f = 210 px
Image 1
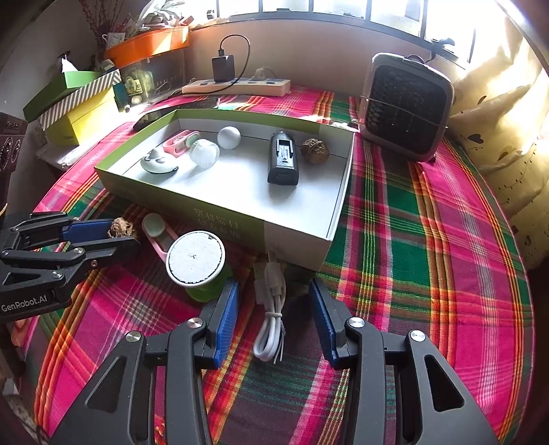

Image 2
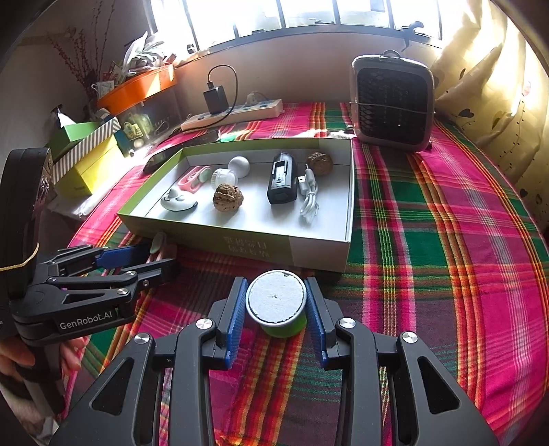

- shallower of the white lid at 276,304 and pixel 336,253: The white lid at 276,304.
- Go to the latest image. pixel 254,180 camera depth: 24.1 cm.
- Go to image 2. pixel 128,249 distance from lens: 16.8 cm.
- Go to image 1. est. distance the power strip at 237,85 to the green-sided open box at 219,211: 38.8 cm.
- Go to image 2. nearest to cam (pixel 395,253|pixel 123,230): Pixel 395,253.
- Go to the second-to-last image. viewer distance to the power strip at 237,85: 36.8 cm.
